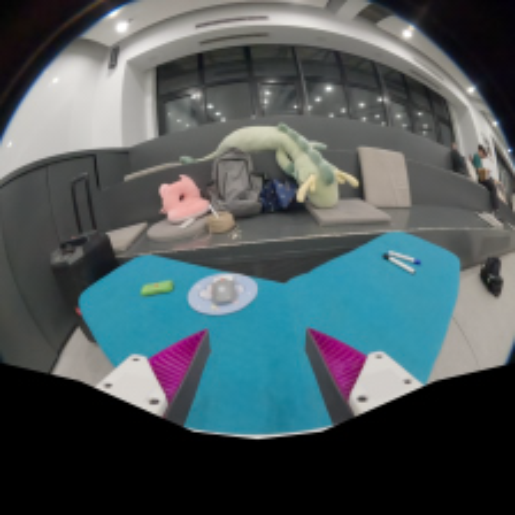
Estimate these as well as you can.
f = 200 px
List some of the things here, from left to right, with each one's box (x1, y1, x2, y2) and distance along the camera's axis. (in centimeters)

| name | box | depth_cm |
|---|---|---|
| beige seat cushion | [106, 223, 147, 253] | 107.0 |
| green eraser | [140, 280, 175, 297] | 57.6 |
| pink plush pillow | [159, 175, 209, 223] | 127.7 |
| green dragon plush toy | [179, 124, 359, 207] | 110.4 |
| light blue plate | [189, 274, 258, 315] | 56.4 |
| gray backpack | [207, 147, 262, 218] | 117.1 |
| gray computer mouse | [212, 278, 237, 306] | 51.6 |
| dark blue bag | [260, 179, 299, 212] | 120.6 |
| beige seat cushion | [306, 198, 391, 225] | 108.3 |
| beige seat cushion | [359, 147, 412, 207] | 119.7 |

